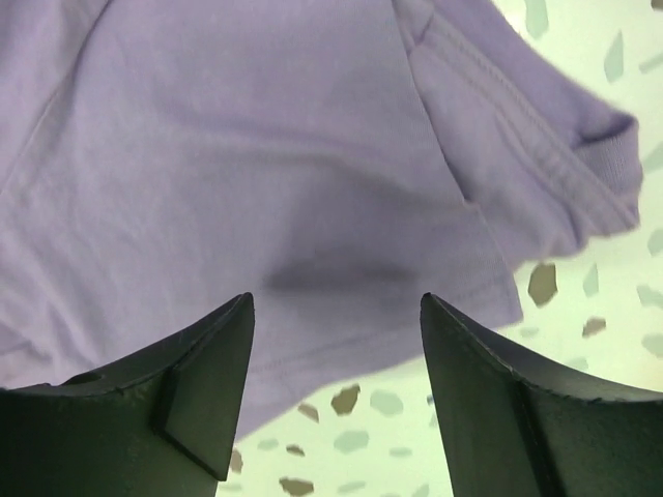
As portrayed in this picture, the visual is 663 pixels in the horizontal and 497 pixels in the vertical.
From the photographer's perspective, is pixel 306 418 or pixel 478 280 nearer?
pixel 478 280

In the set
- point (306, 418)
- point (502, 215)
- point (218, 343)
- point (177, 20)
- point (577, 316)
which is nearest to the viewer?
point (218, 343)

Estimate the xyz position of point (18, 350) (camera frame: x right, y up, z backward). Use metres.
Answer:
(-0.150, -0.045, -0.188)

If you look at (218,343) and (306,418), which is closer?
(218,343)

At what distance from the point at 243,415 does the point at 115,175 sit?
12.7 centimetres

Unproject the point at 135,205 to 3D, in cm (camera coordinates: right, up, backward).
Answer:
(-8.2, 2.0, -16.2)

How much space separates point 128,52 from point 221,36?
0.03 metres

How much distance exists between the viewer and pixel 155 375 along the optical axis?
7.6cm

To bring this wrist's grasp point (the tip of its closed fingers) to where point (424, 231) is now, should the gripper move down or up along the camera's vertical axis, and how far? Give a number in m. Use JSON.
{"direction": "up", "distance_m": 0.027}

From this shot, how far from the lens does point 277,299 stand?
0.571ft

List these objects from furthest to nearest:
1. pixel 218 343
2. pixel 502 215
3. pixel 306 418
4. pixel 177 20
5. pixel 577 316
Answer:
pixel 306 418, pixel 577 316, pixel 502 215, pixel 177 20, pixel 218 343

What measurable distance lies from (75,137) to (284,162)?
8.0 centimetres

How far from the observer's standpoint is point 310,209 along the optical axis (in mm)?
160

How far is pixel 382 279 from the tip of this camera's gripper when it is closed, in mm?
29

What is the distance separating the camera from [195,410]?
0.09 meters

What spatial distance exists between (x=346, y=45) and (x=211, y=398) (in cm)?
11.9

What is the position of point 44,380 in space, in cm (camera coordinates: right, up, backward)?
(-14.2, -6.0, -19.3)

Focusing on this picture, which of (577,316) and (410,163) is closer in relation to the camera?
(410,163)

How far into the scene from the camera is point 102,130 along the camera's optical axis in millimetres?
152

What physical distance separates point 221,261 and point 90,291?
61 mm

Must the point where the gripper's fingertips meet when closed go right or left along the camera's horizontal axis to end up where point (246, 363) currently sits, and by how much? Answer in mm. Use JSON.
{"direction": "left", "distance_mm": 30}

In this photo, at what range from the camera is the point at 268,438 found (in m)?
0.21

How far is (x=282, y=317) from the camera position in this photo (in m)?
0.18

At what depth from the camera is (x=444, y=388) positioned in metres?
0.12

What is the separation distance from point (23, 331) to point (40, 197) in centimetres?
6.8

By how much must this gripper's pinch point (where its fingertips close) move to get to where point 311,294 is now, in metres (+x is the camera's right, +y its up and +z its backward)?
(-0.011, 0.001, -0.024)

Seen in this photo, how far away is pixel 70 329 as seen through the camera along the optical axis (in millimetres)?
182
